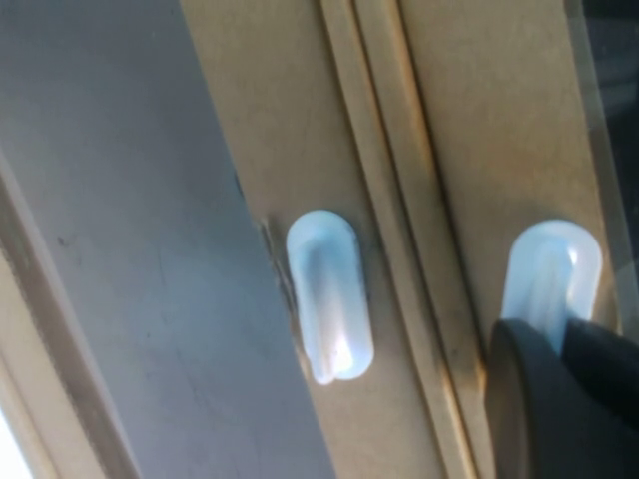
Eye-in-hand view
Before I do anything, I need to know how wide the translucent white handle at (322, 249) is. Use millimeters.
I'd estimate 15 mm.
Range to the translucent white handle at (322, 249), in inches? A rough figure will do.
The translucent white handle at (322, 249) sits about 5 in away.
